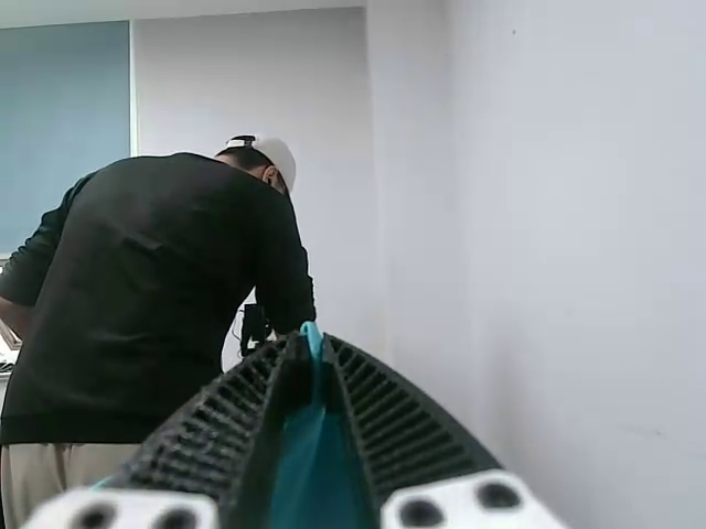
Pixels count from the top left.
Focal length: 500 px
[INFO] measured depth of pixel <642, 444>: 664 millimeters
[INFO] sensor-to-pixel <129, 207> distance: 764 millimeters
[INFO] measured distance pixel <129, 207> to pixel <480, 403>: 874 millimeters
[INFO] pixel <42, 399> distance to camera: 700 millimeters
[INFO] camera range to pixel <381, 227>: 1342 millimeters
